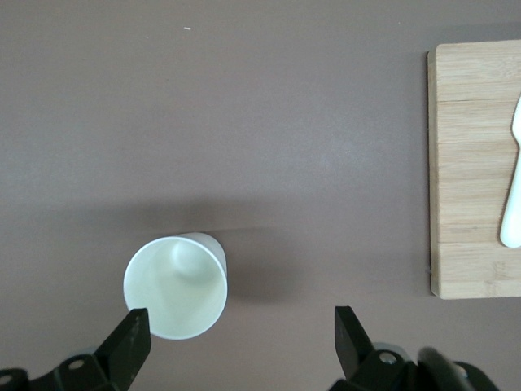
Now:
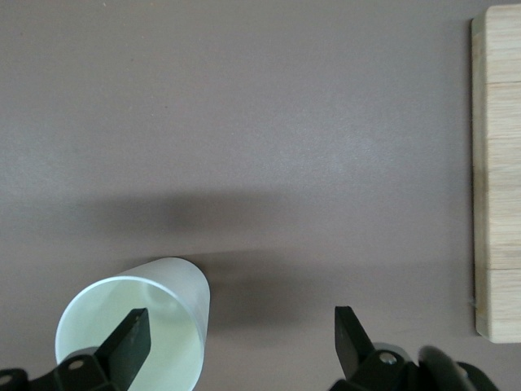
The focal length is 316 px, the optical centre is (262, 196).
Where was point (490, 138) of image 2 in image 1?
[440, 143]
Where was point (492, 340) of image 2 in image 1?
[441, 297]
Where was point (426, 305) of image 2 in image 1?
[393, 272]
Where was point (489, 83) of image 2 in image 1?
[439, 101]
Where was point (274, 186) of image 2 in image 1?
[276, 178]
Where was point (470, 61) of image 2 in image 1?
[426, 83]
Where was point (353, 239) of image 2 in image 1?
[337, 220]
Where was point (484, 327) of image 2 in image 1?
[437, 287]
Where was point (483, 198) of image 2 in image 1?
[436, 188]
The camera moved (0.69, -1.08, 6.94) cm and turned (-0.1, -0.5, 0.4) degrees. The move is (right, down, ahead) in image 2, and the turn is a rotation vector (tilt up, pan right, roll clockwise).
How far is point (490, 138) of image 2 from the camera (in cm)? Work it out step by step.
Match in image 1: (440, 143)
Lens distortion: small
With the camera's turn undone = (440, 143) rotated by (0.1, 0.5, -0.4) degrees = (443, 141)
Disparity in x = 443 - 490 = -47 px
Pixels from centre = 443 - 262 = 181 px
Depth = (focal length * move right - pixels from centre * move ahead) / disparity = (316 * 0.69 - 181 * 6.94) / (-47) = (218.04 - 1256.14) / (-47) = -1038.1 / (-47) = 22.1 cm
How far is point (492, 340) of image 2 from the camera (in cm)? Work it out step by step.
Match in image 1: (441, 297)
Lens distortion: small
With the camera's turn undone = (441, 297) rotated by (0.1, 0.5, -0.4) degrees = (445, 296)
Disparity in x = 445 - 492 = -47 px
Pixels from centre = 445 - 262 = 183 px
Depth = (focal length * move right - pixels from centre * move ahead) / disparity = (316 * 0.69 - 183 * 6.94) / (-47) = (218.04 - 1270.02) / (-47) = -1051.98 / (-47) = 22.4 cm
